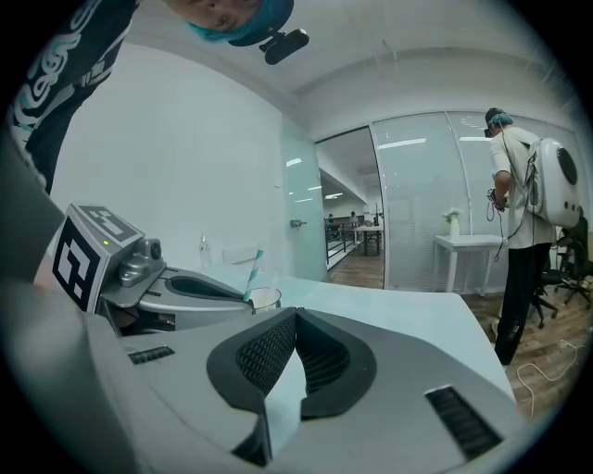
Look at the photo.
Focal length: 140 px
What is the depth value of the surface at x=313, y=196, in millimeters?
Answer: 1950
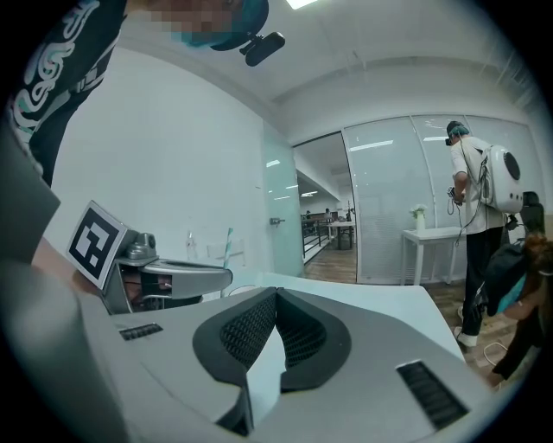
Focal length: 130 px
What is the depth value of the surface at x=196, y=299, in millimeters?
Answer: 139
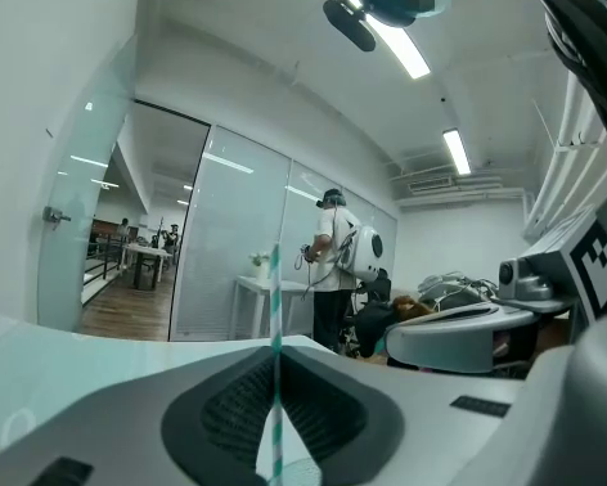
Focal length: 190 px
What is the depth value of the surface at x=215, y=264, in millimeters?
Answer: 1841
